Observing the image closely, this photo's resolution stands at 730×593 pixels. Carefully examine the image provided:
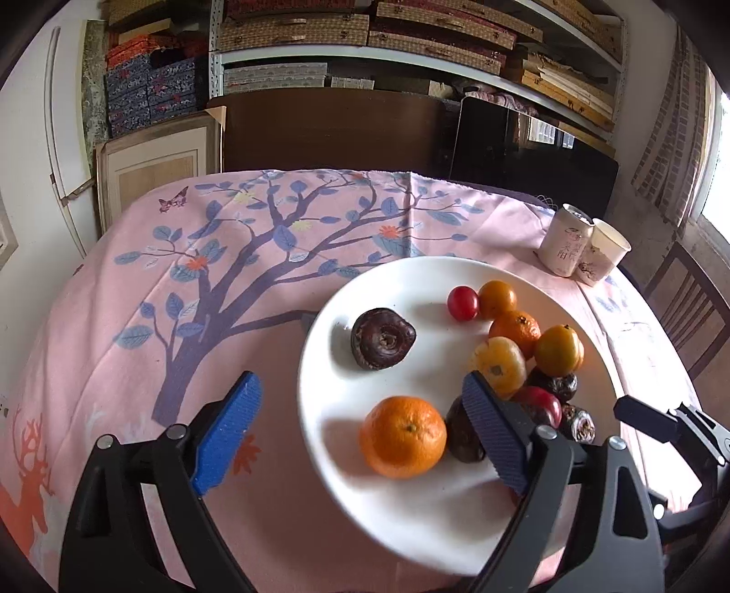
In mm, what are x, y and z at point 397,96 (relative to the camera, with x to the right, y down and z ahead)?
(130, -736, 813)

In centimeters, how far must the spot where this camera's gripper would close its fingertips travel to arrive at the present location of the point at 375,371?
6.4

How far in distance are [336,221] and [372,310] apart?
0.185 m

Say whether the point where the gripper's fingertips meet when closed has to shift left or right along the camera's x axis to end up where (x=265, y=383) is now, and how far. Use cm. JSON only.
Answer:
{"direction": "left", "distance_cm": 6.7}

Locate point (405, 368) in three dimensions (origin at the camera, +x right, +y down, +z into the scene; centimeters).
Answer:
(3.2, 4.9, 19.8)

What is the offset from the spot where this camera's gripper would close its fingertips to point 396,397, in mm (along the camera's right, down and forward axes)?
(19, 17, 11)

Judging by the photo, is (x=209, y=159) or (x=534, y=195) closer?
(x=209, y=159)

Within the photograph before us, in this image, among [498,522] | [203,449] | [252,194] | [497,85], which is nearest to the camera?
[203,449]

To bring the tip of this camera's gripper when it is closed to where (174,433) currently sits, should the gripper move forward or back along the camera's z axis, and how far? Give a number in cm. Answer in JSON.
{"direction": "back", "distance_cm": 6.5}

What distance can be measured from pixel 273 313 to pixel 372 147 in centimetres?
92.1

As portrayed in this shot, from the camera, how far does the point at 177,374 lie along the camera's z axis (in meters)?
0.176

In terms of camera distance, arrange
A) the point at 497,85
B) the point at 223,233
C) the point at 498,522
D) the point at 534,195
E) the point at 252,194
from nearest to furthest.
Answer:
the point at 498,522
the point at 223,233
the point at 252,194
the point at 497,85
the point at 534,195

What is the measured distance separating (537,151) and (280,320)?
121.0cm

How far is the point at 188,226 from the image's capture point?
12.45 inches

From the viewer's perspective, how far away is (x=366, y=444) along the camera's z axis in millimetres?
130

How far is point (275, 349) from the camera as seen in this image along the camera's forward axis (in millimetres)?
204

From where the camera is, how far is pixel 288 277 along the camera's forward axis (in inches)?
10.35

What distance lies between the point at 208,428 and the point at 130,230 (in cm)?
39.5

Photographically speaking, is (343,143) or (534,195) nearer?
(343,143)

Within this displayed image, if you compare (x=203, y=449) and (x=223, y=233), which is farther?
(x=223, y=233)

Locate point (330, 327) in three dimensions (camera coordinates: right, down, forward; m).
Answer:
(-0.021, 0.018, 0.188)

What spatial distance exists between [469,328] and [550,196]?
1.208 metres

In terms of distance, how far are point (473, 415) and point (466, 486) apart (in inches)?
3.24

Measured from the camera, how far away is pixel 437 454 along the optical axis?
0.125 metres

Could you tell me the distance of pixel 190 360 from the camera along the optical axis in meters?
0.187

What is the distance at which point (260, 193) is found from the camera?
1.247 ft

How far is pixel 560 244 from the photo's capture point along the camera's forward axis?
11.80 inches
